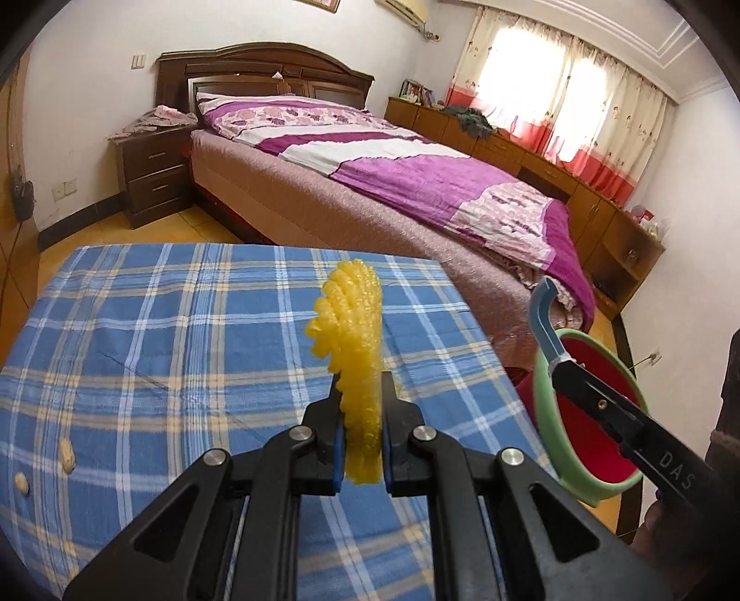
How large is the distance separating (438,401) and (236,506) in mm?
212

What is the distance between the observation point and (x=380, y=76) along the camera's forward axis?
237.9cm

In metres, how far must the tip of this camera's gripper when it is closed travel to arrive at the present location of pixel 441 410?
0.139

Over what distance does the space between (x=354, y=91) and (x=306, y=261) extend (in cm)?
273.6

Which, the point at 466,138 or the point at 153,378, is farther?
the point at 466,138

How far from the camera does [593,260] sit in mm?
1983

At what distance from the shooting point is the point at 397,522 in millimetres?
157

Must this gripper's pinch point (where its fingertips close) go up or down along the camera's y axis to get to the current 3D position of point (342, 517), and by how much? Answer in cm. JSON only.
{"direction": "down", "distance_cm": 10.8}

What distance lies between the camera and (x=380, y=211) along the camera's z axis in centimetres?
78.1

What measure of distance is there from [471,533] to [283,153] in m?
1.180

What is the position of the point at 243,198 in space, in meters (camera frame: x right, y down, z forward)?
(-0.515, -0.450, 1.055)

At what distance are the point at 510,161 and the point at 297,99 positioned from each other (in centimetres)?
211.1

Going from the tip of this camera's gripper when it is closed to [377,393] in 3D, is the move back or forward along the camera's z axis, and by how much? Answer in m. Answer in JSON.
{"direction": "back", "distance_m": 0.042}

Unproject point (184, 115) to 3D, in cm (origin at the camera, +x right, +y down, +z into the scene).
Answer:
(-102.1, -106.5, 107.6)

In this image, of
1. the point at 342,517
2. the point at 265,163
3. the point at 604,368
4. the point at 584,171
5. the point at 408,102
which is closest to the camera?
the point at 342,517

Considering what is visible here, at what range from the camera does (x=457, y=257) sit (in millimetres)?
698

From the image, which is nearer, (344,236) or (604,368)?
(604,368)

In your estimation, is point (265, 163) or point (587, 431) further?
point (265, 163)

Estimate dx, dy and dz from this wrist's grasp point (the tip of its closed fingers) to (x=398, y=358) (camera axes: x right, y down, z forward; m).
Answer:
(0.031, 0.016, 0.140)

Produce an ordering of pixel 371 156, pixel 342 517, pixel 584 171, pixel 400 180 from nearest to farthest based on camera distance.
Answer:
pixel 342 517 → pixel 400 180 → pixel 371 156 → pixel 584 171

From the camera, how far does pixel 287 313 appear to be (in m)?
0.277

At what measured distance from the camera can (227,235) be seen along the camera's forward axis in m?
1.269

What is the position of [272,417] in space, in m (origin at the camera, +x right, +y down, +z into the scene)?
(-0.072, 0.085, 0.196)

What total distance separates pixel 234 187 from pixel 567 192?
285.3cm

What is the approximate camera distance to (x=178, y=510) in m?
0.045

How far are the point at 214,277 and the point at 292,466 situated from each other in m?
0.275

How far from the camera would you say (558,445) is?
21.2cm
